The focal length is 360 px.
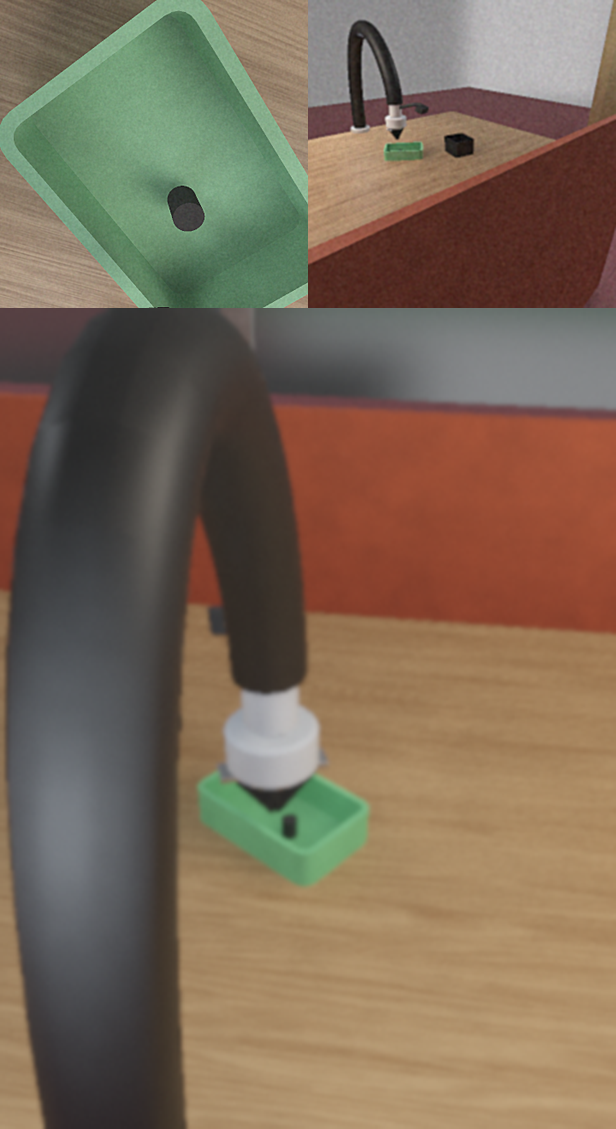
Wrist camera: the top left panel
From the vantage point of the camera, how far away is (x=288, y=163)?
0.508ft

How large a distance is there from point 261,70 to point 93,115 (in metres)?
0.08

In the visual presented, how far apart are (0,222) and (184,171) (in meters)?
0.10

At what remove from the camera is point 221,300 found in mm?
196

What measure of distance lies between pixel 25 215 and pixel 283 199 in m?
0.14

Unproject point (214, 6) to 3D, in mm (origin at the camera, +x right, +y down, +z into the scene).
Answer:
(28, -68, 169)

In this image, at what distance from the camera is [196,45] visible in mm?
165

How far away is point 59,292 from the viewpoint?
0.21 meters

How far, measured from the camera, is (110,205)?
0.633ft

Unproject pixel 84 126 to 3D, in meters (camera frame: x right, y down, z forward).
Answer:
(-0.034, -0.014, 0.178)

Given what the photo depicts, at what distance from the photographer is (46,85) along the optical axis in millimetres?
135

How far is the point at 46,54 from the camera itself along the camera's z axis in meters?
0.17

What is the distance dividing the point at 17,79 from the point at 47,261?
10.2 cm

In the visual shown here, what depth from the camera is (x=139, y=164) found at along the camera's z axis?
187 millimetres

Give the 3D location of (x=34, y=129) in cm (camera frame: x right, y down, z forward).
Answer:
(-5.7, -1.2, 17.1)

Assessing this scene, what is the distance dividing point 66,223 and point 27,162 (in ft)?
0.10

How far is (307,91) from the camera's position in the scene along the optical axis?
18.7 centimetres
